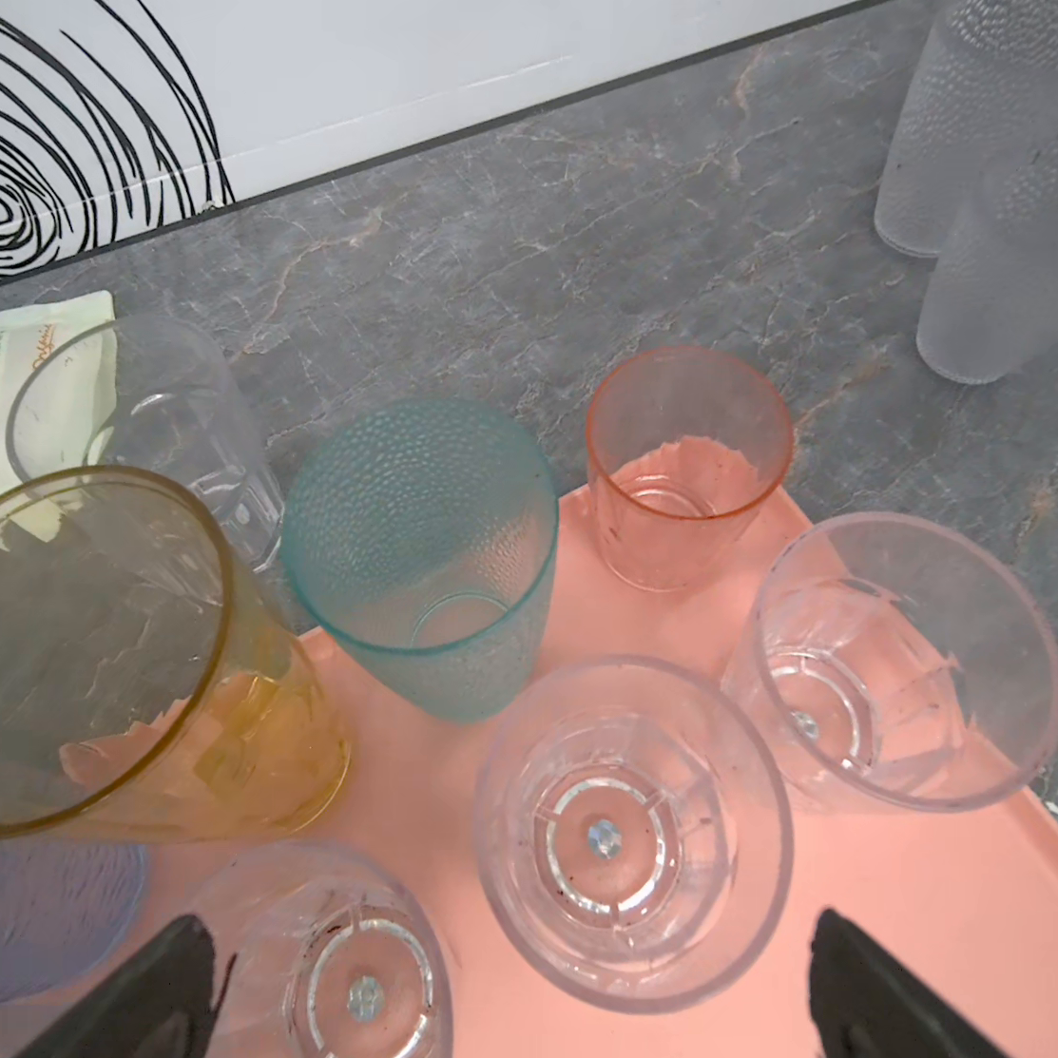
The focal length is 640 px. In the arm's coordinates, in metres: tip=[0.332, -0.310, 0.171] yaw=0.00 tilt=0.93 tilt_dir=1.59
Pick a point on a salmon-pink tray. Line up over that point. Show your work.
Salmon-pink tray: pixel (978, 893)
Going straight down, the gripper lands at: (518, 938)
Error right in the picture ~ 0.169 m
Error up in the picture ~ 0.010 m
Picture right, in the arm's axes = (cos(yaw), sin(yaw)) = (cos(0.00), sin(0.00)) = (1.000, 0.000)
Picture up, in the arm's axes = (-sin(yaw), cos(yaw)) = (0.000, 1.000)
Move = error right * picture right + error up * picture up = 0.169 * (1.000, 0.000) + 0.010 * (0.000, 1.000) = (0.169, 0.010) m
Target = tip + move = (0.332, -0.310) + (0.169, 0.010) = (0.501, -0.300) m
Length of the move = sqrt(0.169**2 + 0.010**2) = 0.169 m
Lined up to begin with (within 0.02 m)? 0.169 >= 0.02, so no
